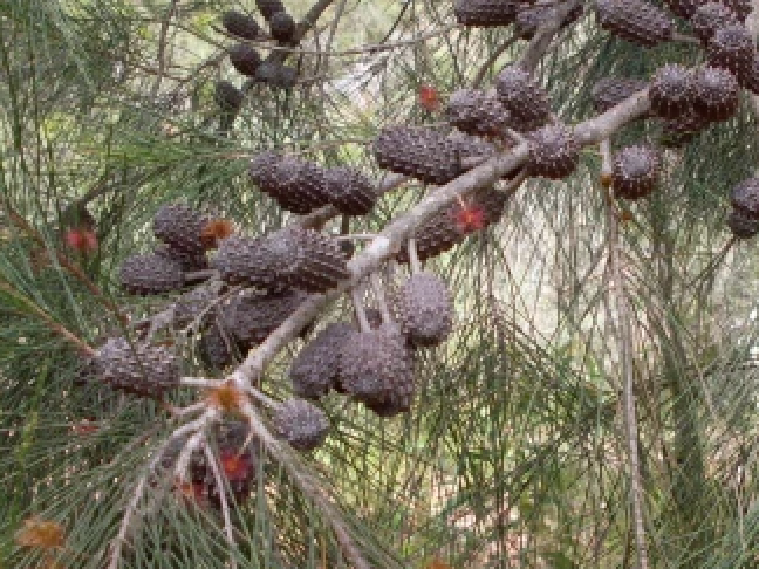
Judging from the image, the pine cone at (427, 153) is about 3cm long.
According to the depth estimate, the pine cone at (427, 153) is 53cm from the camera.
